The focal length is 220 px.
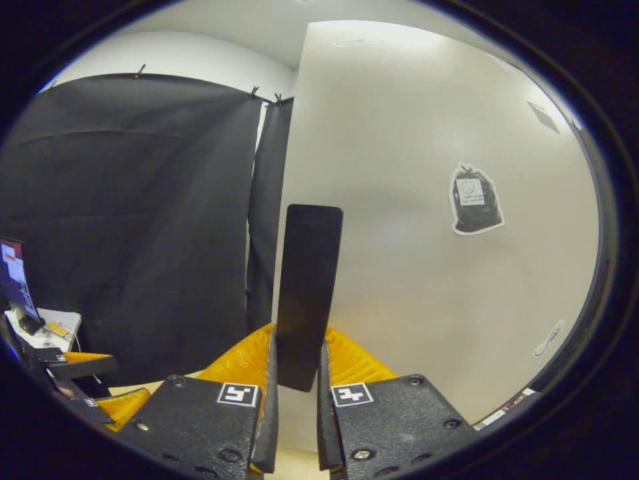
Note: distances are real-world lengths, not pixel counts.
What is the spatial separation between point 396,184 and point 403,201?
0.015 metres

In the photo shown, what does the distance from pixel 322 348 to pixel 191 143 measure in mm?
852

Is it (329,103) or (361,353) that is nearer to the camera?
(361,353)

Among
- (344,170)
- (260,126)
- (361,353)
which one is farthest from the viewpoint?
(260,126)

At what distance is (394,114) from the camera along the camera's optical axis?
141 mm

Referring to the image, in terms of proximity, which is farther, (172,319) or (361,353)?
(172,319)

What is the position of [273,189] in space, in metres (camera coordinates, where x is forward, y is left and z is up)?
(0.889, 0.197, 0.249)

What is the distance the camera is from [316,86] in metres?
0.170

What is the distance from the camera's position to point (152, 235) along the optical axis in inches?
23.59

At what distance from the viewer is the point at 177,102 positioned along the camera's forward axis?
1.688 feet

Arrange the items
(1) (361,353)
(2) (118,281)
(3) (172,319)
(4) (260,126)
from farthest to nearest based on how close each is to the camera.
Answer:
1. (4) (260,126)
2. (3) (172,319)
3. (2) (118,281)
4. (1) (361,353)

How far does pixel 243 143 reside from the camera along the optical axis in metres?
0.817

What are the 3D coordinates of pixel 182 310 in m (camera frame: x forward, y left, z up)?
(0.727, 0.574, -0.340)

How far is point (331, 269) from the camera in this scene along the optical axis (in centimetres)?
12.1

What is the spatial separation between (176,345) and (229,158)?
38.55 inches

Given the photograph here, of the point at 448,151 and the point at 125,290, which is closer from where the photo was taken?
the point at 448,151

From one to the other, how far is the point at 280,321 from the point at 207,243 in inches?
30.71

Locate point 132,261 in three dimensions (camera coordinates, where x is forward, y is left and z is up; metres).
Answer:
(0.566, 0.689, -0.085)

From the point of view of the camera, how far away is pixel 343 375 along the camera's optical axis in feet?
0.272

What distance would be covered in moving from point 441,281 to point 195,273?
87.1cm

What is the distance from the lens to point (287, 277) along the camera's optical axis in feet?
0.411

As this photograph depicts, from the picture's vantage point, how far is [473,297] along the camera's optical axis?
0.120 metres

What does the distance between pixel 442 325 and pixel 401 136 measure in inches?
6.40
